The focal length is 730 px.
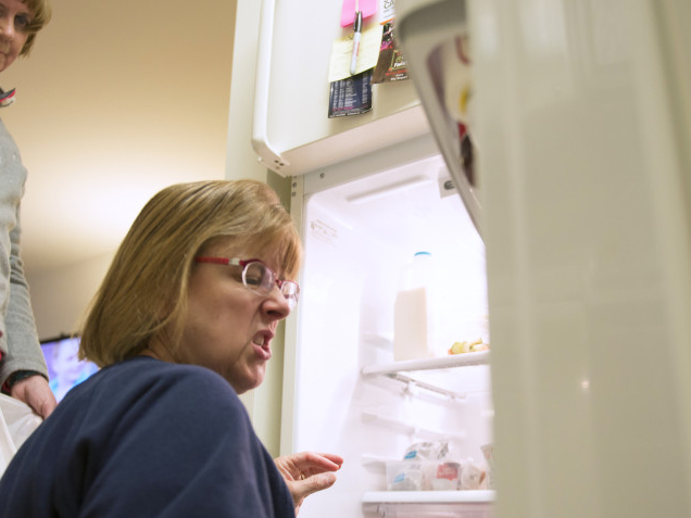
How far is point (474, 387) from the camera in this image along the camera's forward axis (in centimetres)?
177

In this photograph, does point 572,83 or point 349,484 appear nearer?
point 572,83

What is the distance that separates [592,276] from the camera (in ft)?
1.03

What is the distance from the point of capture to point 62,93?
11.6 feet

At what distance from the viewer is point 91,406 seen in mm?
569

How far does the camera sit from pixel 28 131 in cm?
384

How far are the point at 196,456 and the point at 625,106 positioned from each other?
34cm

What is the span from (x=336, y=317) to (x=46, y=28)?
224 cm

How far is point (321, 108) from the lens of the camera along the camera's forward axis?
1.37m

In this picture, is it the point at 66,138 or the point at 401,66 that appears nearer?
the point at 401,66

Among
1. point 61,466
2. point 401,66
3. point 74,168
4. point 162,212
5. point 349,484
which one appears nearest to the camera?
point 61,466

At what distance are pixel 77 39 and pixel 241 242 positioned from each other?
106 inches

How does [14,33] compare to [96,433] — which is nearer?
[96,433]

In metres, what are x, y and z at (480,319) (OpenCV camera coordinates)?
(0.31, 0.14, 1.68)

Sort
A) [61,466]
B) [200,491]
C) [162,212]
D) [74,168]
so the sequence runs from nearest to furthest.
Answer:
[200,491] → [61,466] → [162,212] → [74,168]

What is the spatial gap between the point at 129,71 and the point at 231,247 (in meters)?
2.80

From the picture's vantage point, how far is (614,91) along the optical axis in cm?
33

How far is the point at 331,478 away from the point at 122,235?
444cm

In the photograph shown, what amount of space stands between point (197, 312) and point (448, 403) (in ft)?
3.57

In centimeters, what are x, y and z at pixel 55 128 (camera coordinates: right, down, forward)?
(-152, -69, 382)

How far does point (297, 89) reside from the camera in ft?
4.65

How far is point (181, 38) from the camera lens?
10.3 ft

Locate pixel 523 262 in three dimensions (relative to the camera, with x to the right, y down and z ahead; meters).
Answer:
(0.08, 0.00, 0.33)
